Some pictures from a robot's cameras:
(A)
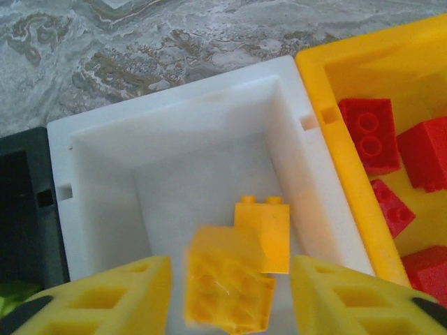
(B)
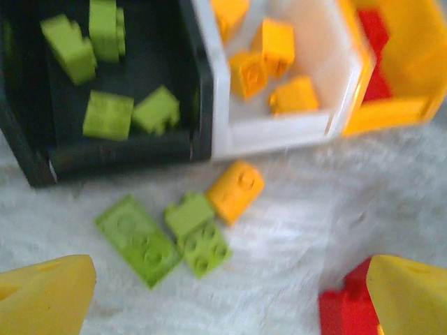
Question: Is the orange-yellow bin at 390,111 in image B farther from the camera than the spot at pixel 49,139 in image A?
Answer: Yep.

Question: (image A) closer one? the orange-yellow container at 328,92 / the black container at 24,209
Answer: The orange-yellow container.

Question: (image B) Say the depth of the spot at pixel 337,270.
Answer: 24.4 cm.

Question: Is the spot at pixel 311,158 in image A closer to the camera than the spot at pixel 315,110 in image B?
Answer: Yep.

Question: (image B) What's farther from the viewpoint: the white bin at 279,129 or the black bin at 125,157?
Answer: The white bin.

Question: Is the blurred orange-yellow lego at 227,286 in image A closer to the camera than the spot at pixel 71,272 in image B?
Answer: Nope.

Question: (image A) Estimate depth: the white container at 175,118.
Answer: 13.8 cm.

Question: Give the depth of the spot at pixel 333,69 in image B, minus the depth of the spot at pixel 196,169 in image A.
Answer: 3.4 cm.

